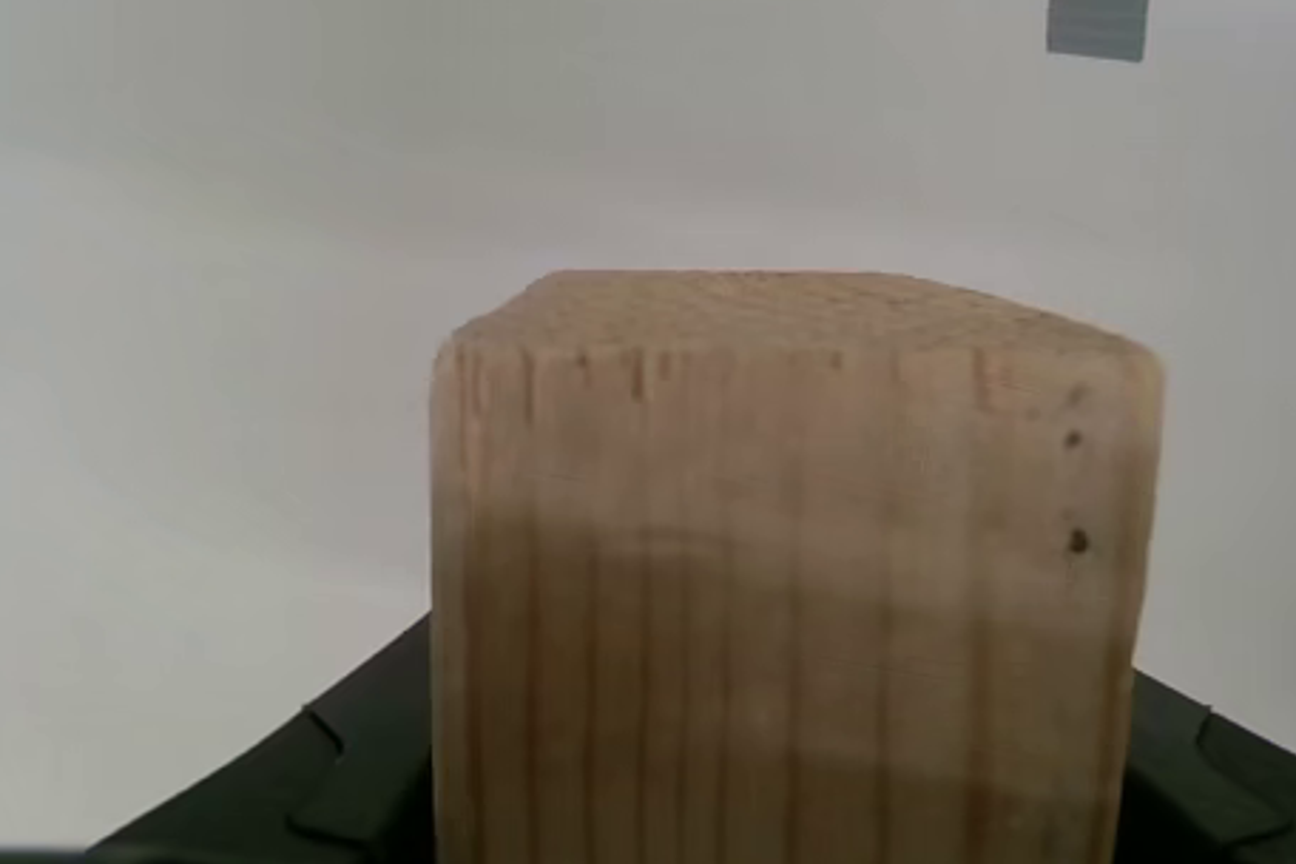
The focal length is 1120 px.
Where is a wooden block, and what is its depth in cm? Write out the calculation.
Position in the image: (791, 541)
Opposite edges: (439, 690), (1129, 690)
Apparent size = 1129 − 439 = 690 px
True size ≈ 4.1 cm
Distance from the camera = focal length × true size ÷ apparent size = 1120 × 4.1 ÷ 690 = 6.7 cm
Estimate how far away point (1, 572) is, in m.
0.265
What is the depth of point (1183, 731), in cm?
8.0
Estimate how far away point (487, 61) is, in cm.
27.4
